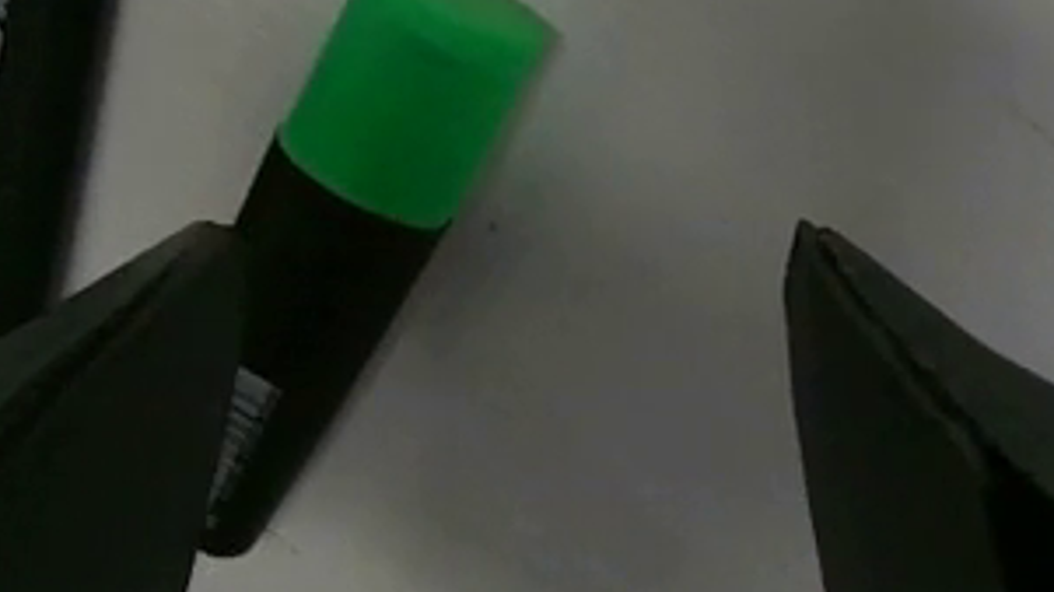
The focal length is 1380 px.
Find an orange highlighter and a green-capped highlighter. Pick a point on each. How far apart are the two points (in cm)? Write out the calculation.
Orange highlighter: at (15, 54), depth ~ 19.4 cm
Green-capped highlighter: at (386, 134), depth ~ 18.4 cm
Offset in the image plane ~ 5.5 cm
Depth offset = 19.4 - 18.4 = 1.0 cm
Straight-line distance = sqrt(offset in the image plane**2 + depth offset**2) = sqrt(5.5**2 + 1.0**2) = 5.6 cm
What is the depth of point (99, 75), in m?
0.21
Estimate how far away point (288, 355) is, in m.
0.20
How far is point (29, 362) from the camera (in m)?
0.10
